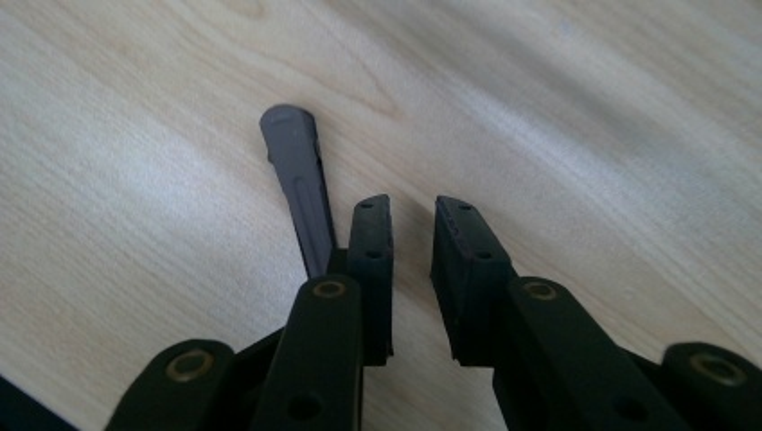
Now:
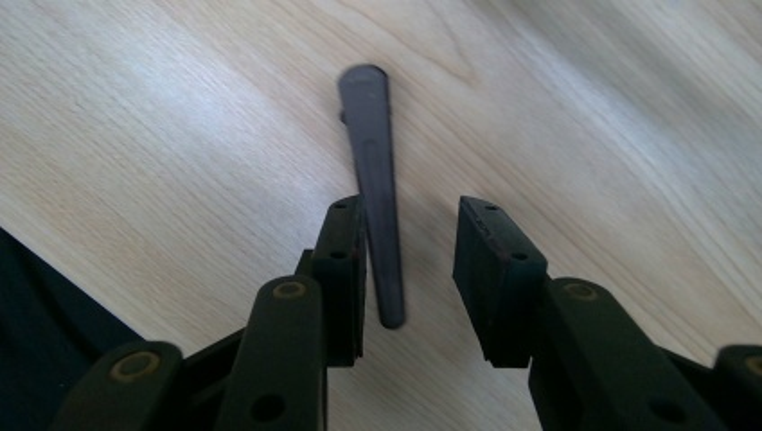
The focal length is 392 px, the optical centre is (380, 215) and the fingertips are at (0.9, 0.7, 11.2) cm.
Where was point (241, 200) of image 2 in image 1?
[176, 253]
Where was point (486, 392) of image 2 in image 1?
out of view
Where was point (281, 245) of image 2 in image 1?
[226, 301]
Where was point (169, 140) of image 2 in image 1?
[99, 199]
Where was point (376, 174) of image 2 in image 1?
[310, 212]
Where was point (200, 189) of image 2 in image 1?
[132, 246]
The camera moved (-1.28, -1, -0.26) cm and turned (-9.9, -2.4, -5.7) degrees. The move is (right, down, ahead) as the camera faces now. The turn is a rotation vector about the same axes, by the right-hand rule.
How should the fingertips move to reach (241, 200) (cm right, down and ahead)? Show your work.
In image 1: (176, 253)
Lens distortion: small
Without the rotation = (176, 253) rotated by (9.9, 2.4, 5.7) degrees = (197, 166)
Disparity in x = 197 - 241 = -44 px
Pixels from centre = 197 - 380 = -183 px
Depth = (focal length × move right - pixels from centre × move ahead) / disparity = (392 × (-1.28) - (-183) × (-0.26)) / (-44) = (-501.76 - 47.58) / (-44) = -549.34 / (-44) = 12.5 cm
Right of the camera = (x - centre x) × depth / focal length = (241 - 380) × 12.5 / 392 = -4.4 cm
Down from the camera = (y - centre y) × depth / focal length = (200 - 215) × 12.5 / 392 = -0.5 cm
From the fingertips = (right, down, depth) - fingertips = (-4.4, -0.5, 12.5) - (0.9, 0.7, 11.2) = (-5.3, -1.2, 1.3) cm
Would closing now pinch that exact spot? no
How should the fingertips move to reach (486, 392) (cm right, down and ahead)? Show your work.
In image 1: out of view, so can't triangulate
Depth ≈ 12.8 cm
Right of the camera = (x - centre x) × depth / focal length = (486 - 380) × 12.8 / 392 = 3.5 cm
Down from the camera = (y - centre y) × depth / focal length = (392 - 215) × 12.8 / 392 = 5.8 cm
From the fingertips = (right, down, depth) - fingertips = (3.5, 5.8, 12.8) - (0.9, 0.7, 11.2) = (2.6, 5.1, 1.6) cm
Would closing now pinch that exact spot? no
